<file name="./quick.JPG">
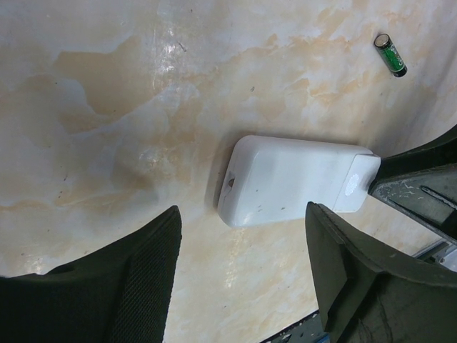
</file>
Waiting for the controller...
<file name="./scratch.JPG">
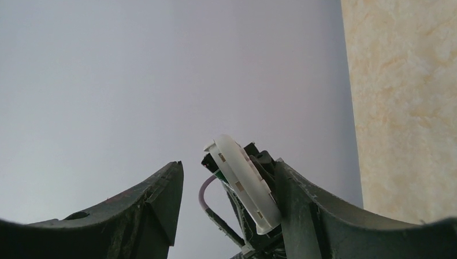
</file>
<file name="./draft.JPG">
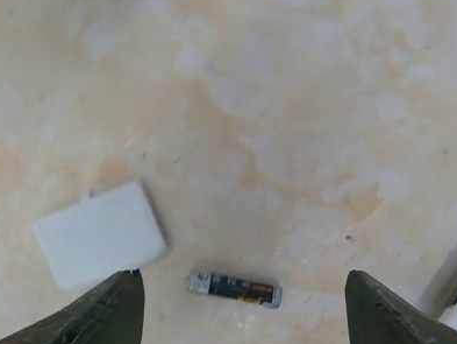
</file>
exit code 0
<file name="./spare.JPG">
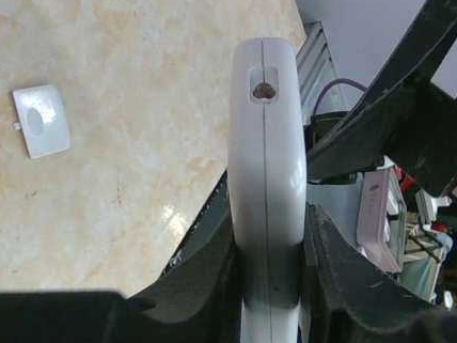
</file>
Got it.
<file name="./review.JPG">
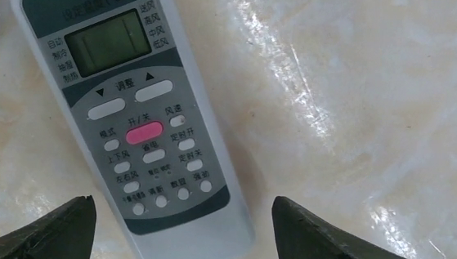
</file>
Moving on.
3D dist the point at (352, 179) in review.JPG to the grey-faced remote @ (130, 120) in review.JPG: 10.4 cm
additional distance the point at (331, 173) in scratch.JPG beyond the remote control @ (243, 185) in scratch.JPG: 54.9 cm
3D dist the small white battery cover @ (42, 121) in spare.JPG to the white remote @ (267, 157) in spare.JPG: 28.5 cm
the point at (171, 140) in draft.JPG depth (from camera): 22.2 cm
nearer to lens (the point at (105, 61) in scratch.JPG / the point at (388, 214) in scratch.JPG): the point at (388, 214) in scratch.JPG
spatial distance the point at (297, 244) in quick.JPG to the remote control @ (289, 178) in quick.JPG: 10.0 cm
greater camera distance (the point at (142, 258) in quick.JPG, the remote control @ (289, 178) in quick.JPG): the remote control @ (289, 178) in quick.JPG
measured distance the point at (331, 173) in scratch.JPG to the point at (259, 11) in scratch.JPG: 49.0 cm
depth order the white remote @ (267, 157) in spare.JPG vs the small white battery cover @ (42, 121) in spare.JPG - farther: the small white battery cover
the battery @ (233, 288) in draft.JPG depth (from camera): 21.9 cm
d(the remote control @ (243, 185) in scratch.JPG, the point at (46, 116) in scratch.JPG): 72.1 cm
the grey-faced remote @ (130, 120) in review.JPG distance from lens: 13.0 cm
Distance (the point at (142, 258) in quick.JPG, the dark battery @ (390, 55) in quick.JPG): 20.6 cm
